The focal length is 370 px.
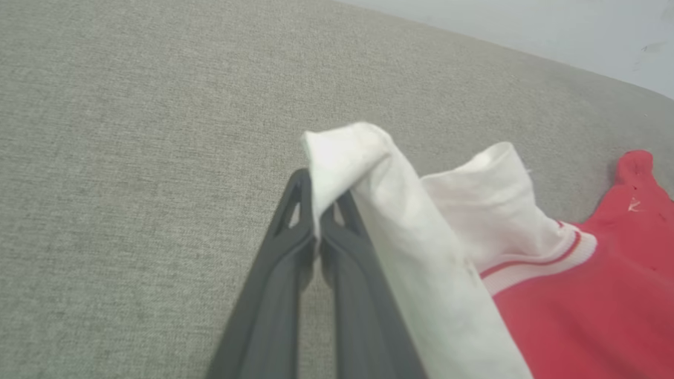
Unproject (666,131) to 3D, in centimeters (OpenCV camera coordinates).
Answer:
(40.0, -6.9, 43.4)

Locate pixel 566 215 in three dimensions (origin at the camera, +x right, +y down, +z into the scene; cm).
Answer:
(17.1, 1.9, 27.6)

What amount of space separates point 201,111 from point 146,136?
3.9cm

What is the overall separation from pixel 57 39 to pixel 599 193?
43.4cm

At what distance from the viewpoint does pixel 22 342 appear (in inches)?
5.64

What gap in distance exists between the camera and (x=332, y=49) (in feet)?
1.085

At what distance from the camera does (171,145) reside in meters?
0.213

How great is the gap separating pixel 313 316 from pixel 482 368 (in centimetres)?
9.4

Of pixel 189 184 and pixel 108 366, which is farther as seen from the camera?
pixel 189 184

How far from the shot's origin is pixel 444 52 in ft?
1.286

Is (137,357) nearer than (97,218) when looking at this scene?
Yes

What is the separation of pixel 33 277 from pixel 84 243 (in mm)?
23

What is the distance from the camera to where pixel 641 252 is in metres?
0.267

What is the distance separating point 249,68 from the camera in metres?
0.276

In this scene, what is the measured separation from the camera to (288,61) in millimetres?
298

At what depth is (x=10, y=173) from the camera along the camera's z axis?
17.5 cm

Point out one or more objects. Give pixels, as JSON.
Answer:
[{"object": "white sleeve", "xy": [392, 215]}]

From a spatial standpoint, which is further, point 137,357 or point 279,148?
point 279,148
